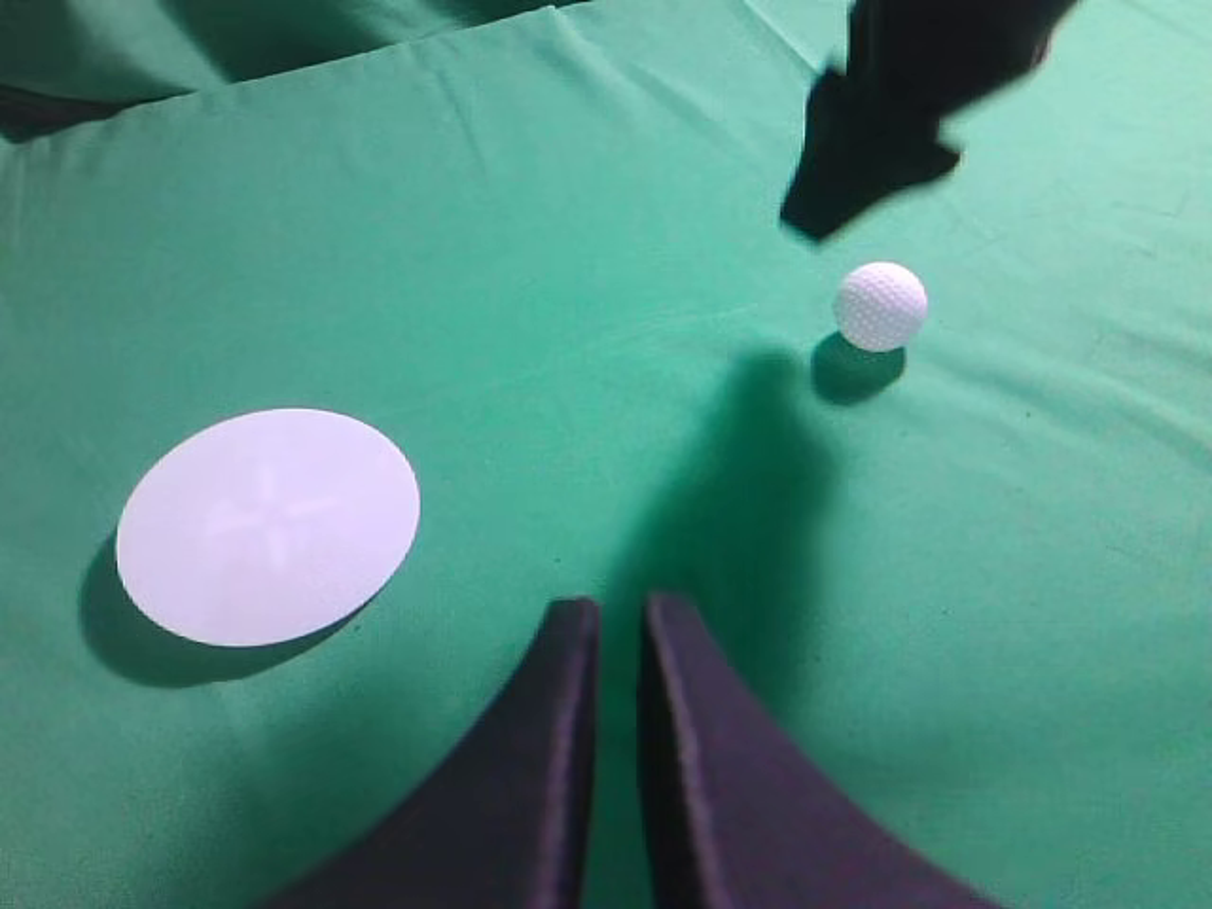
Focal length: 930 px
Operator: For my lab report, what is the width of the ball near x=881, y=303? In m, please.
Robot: 0.038 metres
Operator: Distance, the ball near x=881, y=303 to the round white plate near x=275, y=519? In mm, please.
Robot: 274 millimetres
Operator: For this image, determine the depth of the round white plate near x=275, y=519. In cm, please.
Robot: 39.0 centimetres
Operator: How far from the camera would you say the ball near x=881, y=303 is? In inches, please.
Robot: 15.9 inches
